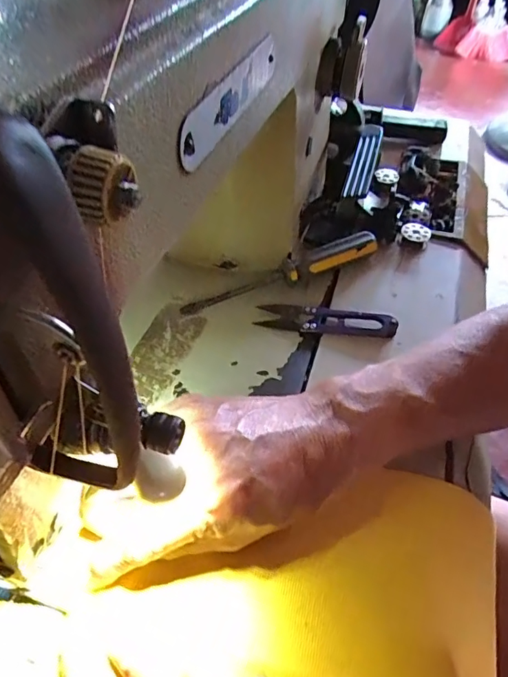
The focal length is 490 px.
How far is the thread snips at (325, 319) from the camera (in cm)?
36.4
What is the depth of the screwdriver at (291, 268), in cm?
38.7
